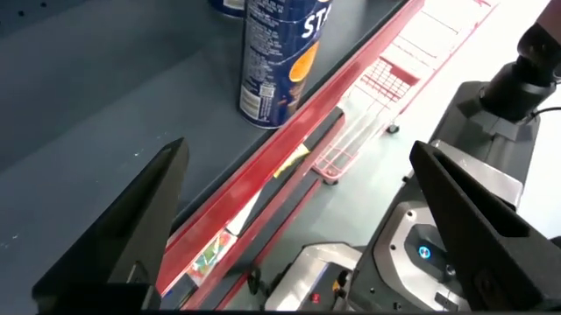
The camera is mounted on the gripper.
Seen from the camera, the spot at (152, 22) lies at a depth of 36.0 cm.
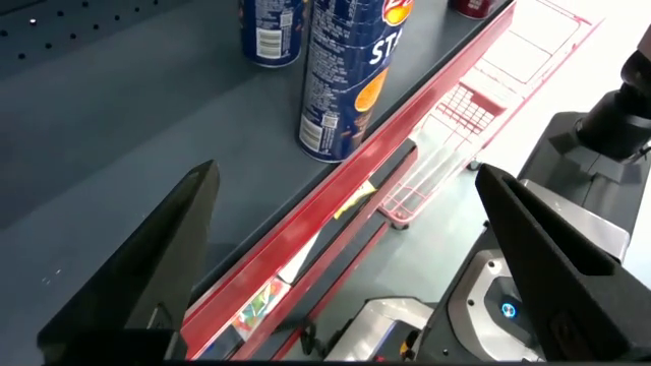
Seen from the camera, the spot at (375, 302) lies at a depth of 101.9 cm.
